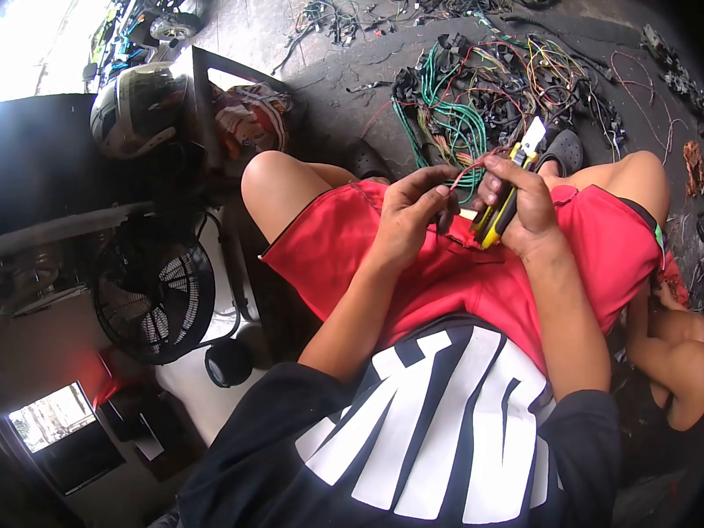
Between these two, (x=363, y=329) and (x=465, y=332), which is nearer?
(x=465, y=332)

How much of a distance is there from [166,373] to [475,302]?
2382 mm

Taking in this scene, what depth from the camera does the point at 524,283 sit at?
295 millimetres

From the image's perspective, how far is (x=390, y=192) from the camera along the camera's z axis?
273mm

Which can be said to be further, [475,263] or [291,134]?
[291,134]

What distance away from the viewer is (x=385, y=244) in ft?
0.913

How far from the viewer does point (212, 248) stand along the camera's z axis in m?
1.075

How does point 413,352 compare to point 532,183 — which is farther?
point 413,352

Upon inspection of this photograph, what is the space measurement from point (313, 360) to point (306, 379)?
2.8 centimetres

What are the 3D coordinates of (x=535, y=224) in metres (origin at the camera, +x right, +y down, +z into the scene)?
(0.179, -0.038, 0.219)

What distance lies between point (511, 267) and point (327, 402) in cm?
28.6

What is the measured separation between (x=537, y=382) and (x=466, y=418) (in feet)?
0.329

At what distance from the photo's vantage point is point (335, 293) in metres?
0.344

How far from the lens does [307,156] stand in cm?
93.8

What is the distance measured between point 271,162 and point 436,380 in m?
0.332

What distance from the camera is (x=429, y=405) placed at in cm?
21.2

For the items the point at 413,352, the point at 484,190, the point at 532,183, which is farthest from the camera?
the point at 413,352

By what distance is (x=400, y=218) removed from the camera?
0.847 feet

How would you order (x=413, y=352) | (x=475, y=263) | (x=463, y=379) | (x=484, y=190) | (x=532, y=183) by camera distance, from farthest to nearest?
(x=475, y=263) → (x=413, y=352) → (x=484, y=190) → (x=463, y=379) → (x=532, y=183)

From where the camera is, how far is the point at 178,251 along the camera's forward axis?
100.2 centimetres

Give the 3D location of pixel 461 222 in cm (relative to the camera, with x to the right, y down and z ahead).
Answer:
(16.2, -6.2, 37.7)

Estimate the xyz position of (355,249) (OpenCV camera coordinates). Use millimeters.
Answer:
(4, -18, 343)

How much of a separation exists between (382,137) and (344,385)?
75.5 centimetres
